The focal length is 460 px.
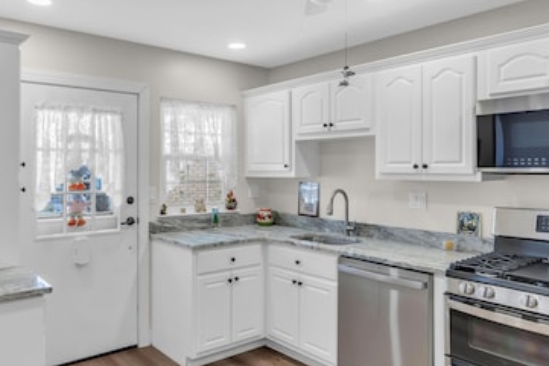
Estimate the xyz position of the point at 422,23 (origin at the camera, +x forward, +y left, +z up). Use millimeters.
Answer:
(3368, -1030, 1141)

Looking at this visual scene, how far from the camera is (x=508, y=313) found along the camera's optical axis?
92.2 inches

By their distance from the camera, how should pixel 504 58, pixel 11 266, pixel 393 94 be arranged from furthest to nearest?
pixel 393 94 > pixel 504 58 > pixel 11 266

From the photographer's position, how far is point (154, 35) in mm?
3452

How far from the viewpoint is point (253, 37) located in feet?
11.7

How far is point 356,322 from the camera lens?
305 centimetres

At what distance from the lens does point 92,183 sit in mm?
3416

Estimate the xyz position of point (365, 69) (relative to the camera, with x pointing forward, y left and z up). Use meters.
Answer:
(3.34, -0.63, 0.82)

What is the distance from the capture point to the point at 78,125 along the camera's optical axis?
10.9 ft

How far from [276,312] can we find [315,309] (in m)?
0.42

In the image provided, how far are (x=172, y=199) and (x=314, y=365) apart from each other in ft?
5.70

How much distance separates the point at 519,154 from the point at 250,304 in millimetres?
2105

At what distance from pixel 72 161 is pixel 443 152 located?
2.58 m

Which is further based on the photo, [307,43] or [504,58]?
[307,43]

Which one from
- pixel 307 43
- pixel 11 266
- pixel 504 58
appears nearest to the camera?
pixel 11 266

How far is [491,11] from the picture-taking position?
123 inches

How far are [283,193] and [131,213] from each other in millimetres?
1515

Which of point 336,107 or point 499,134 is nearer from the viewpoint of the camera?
point 499,134

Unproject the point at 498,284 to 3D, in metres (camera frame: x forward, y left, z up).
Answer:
(2.39, -1.07, -0.49)

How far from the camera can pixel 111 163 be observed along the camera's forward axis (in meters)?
3.52

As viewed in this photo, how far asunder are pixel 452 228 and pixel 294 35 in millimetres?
1823

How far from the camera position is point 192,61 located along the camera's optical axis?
4.03 metres

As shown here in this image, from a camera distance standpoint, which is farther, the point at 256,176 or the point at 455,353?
the point at 256,176
